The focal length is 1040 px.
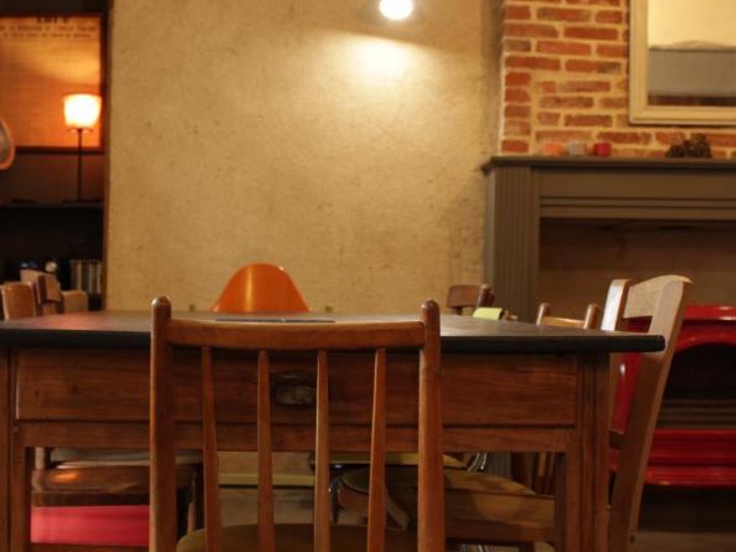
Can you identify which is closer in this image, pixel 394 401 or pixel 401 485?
pixel 394 401

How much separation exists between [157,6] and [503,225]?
2.02 meters

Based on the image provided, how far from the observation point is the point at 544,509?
218 cm

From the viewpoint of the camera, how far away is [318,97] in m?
5.17

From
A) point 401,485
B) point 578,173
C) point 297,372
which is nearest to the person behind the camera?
point 297,372

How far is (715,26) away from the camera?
512 centimetres

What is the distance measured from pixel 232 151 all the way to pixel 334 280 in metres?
0.82

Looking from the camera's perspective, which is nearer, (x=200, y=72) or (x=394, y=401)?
(x=394, y=401)

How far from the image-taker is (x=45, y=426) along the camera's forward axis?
1.59 meters

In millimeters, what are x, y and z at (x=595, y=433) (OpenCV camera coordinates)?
(356, 248, 1669)

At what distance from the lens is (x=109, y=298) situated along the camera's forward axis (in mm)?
5051

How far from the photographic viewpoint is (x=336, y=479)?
2.90 meters

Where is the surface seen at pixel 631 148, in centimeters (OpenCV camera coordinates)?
(126, -62, 513)

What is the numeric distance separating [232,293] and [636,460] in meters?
2.38

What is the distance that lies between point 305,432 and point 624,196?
359 centimetres

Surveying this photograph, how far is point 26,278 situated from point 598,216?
270 cm

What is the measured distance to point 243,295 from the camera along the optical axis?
13.5 feet

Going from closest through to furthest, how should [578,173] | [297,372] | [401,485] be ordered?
[297,372] → [401,485] → [578,173]

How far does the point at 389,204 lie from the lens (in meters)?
5.21

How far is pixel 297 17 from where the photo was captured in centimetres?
517

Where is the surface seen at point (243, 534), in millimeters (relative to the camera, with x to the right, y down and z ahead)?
(-212, 442, 1760)

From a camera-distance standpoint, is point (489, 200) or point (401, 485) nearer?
point (401, 485)

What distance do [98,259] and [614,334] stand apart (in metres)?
4.25
